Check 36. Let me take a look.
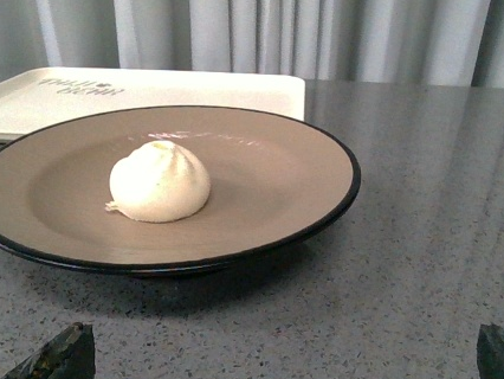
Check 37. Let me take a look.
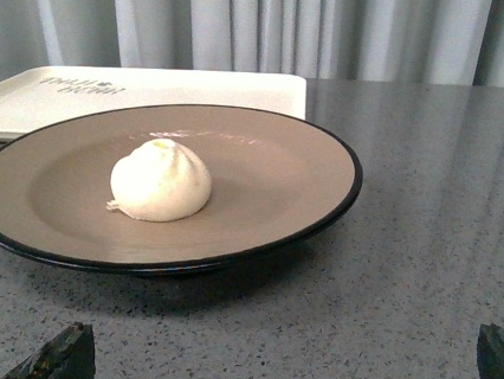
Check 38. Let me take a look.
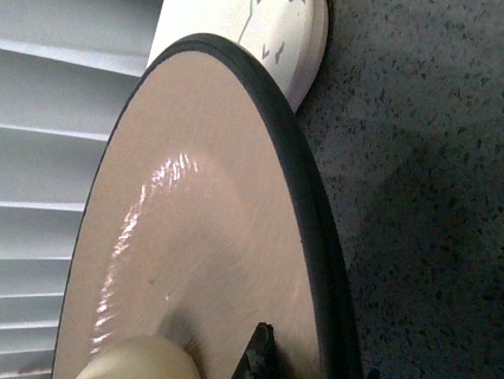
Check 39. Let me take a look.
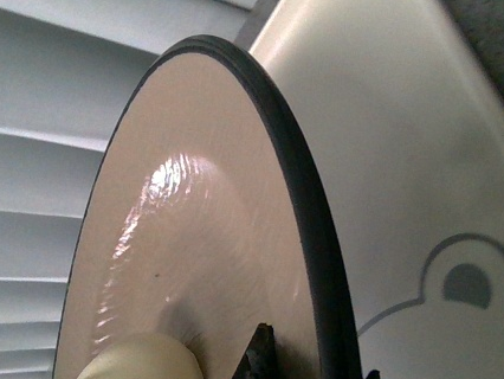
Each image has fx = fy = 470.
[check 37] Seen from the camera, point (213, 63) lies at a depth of 27.8 inches.
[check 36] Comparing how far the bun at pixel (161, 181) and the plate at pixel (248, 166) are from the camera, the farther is the plate.
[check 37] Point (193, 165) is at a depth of 10.8 inches.
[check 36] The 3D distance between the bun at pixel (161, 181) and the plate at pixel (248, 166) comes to 3.3 inches.
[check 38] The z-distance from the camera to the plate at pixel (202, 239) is 6.2 inches.
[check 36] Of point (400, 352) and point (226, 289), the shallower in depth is point (400, 352).
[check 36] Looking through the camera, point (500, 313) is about 9.3 inches away.
